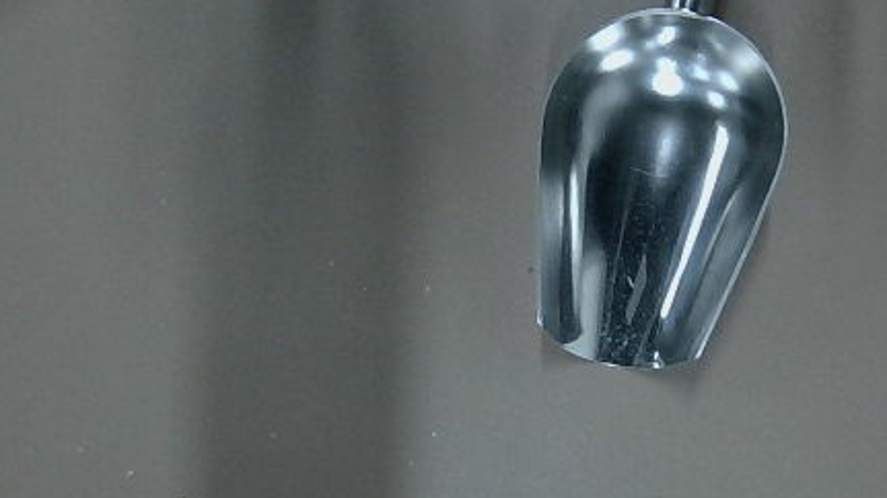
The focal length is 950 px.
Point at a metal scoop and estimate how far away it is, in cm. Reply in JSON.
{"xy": [667, 122], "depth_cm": 38.3}
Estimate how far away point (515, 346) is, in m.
0.42
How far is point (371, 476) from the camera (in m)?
0.42
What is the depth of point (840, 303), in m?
0.42
